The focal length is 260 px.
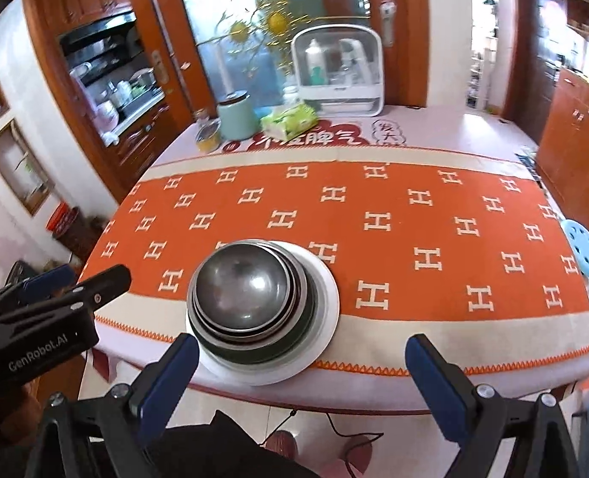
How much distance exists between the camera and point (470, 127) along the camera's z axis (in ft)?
2.13

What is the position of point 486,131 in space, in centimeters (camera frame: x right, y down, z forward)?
(61.9, -37.1, 62.8)

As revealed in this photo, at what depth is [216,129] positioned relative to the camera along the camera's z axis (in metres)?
0.73

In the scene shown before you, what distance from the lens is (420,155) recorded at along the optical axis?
563 mm

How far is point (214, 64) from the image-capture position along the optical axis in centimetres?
77.1

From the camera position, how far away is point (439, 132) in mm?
633

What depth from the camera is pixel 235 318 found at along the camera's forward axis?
27.1cm

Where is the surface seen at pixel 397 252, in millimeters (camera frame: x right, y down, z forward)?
(165, 20, 396)

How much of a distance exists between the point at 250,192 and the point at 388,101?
62.4 centimetres

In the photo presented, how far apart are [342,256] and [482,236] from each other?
269mm

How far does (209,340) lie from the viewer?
27.4 cm

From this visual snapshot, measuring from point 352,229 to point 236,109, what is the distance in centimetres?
49.4

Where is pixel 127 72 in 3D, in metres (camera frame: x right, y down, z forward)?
(-1.490, -1.533, 1.607)

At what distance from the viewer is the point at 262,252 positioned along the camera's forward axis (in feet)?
1.02

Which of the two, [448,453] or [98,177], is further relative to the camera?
[98,177]

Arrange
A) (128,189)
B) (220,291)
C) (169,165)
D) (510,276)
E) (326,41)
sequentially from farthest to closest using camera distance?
(128,189) > (169,165) > (326,41) > (510,276) > (220,291)

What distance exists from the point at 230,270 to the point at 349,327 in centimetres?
17.4

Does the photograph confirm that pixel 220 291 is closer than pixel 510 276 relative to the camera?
Yes

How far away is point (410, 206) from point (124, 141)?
1704 millimetres

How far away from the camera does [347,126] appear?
702mm

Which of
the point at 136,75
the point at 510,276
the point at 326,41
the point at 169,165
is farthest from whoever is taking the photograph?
the point at 136,75

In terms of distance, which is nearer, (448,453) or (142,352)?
(142,352)

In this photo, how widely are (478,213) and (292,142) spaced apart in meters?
0.49
